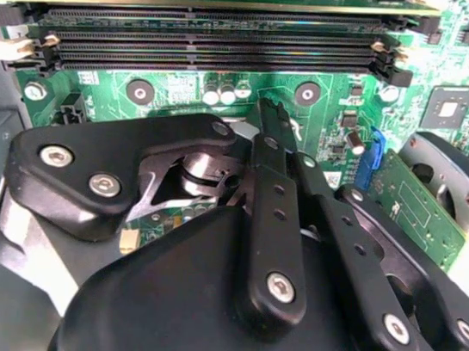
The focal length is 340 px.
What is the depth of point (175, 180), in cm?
11.5
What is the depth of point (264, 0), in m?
0.102
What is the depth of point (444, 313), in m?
0.083
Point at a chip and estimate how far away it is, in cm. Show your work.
Pixel: (448, 103)
Edges: (440, 128), (456, 86)
Apparent size = sqrt((456 - 440)^2 + (128 - 86)^2) = 45 px
True size ≈ 2.3 cm
Distance = focal length * true size / apparent size = 340 * 2.3 / 45 = 17.4 cm
